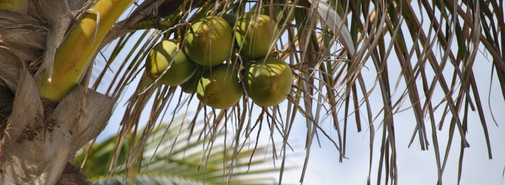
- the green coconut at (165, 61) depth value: 3.16 metres
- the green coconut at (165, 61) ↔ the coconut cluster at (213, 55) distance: 0.20 metres
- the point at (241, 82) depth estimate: 3.16 metres
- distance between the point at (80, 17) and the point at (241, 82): 0.67 metres
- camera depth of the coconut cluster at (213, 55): 3.11 metres
